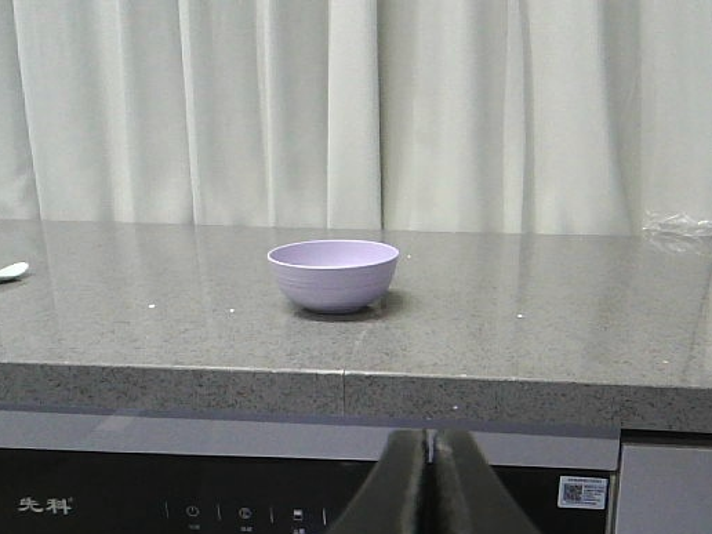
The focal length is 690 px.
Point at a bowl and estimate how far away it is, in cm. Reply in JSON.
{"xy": [327, 275], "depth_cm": 64.6}
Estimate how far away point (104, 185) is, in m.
1.201
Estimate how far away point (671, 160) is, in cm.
113.0
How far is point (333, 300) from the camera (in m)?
0.664
